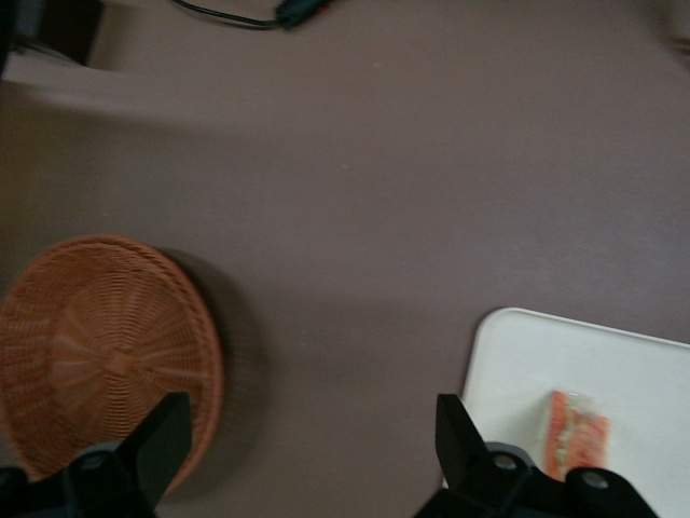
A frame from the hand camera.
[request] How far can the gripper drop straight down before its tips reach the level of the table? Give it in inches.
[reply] 10.9
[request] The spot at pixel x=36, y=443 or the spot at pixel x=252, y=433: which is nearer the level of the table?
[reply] spot at pixel x=252, y=433
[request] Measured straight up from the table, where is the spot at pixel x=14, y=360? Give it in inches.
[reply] 1.5
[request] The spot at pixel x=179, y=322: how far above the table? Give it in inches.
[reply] 0.7
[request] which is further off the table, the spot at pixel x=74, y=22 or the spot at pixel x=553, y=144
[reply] spot at pixel x=74, y=22
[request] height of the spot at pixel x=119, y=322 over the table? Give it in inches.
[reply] 0.7
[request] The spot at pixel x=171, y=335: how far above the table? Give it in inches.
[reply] 0.7
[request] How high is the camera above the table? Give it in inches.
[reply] 17.2
